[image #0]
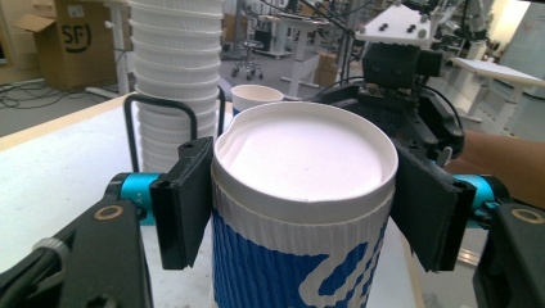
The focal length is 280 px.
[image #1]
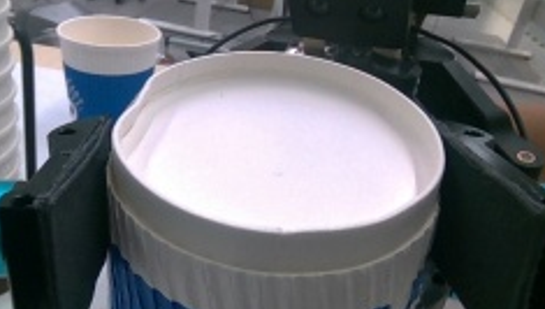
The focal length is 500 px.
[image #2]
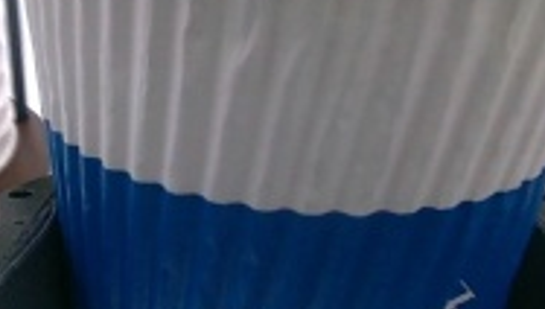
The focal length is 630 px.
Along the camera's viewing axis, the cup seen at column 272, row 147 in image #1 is 9.6 cm out.
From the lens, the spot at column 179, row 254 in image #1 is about 7.6 cm away.
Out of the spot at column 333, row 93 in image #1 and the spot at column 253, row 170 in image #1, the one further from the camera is the spot at column 333, row 93 in image #1.
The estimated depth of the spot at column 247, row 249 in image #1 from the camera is 7.3 cm.
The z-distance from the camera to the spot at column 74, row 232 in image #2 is 7.7 cm.
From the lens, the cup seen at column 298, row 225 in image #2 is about 6.1 cm away.
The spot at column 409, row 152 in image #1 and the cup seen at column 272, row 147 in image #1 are 2.6 cm apart.
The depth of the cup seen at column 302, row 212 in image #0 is 7.2 cm.
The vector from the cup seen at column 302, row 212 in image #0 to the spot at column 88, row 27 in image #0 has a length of 262.4 cm.
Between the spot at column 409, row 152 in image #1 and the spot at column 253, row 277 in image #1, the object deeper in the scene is the spot at column 409, row 152 in image #1.
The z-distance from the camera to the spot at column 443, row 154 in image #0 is 18.7 cm.
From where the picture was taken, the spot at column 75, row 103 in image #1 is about 38.3 cm away.
